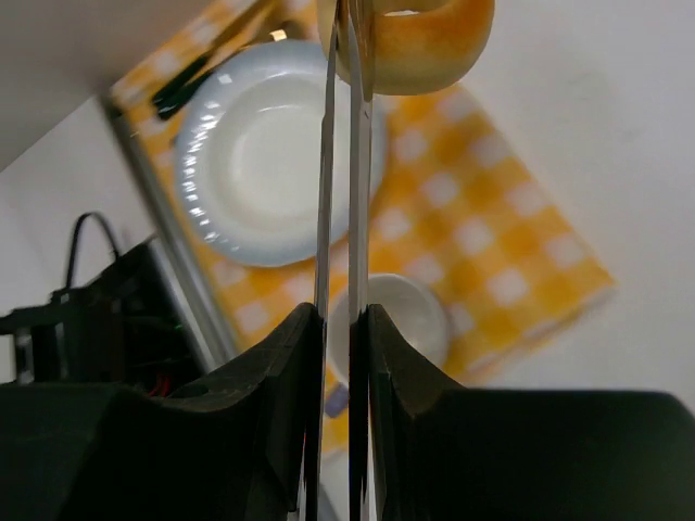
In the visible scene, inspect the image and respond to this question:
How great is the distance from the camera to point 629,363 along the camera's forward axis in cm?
32.3

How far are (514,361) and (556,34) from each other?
0.921 feet

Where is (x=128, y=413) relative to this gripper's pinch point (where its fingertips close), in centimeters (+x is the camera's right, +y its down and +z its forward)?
(-1.2, -0.7, -11.6)

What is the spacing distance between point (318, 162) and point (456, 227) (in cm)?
13.9

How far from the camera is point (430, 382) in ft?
0.264

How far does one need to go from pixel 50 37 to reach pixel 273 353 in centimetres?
48.4

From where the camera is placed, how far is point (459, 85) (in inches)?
14.55

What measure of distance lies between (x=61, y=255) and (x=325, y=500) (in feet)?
1.301

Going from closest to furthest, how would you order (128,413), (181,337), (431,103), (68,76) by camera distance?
(128,413) < (431,103) < (181,337) < (68,76)

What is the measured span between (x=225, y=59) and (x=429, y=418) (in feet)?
1.601

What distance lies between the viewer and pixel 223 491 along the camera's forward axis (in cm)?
5.0

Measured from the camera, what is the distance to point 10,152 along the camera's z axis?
0.502 metres

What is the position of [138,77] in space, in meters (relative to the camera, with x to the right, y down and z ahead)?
(-0.246, -0.202, 0.475)

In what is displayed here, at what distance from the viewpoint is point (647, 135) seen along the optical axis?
1.099 feet

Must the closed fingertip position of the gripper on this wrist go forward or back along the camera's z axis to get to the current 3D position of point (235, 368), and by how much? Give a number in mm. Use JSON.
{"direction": "back", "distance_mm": 61}

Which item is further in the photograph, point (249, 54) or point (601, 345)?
point (249, 54)

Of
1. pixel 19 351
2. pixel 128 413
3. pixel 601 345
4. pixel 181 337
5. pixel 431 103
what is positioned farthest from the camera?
pixel 181 337

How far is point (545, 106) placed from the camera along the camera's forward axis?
1.176ft

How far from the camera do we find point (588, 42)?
354 mm

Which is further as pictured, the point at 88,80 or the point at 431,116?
the point at 88,80

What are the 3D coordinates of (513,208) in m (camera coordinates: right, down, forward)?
(0.124, -0.038, 0.338)

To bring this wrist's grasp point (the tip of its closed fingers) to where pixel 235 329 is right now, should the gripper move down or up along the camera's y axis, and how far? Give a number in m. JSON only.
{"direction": "down", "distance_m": 0.049}

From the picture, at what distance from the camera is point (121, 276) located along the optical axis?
17.73 inches

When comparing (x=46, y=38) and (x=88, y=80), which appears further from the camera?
(x=88, y=80)

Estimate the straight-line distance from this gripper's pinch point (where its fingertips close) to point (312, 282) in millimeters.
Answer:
247

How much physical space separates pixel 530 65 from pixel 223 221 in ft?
1.008

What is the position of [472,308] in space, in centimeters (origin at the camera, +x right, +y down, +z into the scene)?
(9.5, 4.2, 34.9)
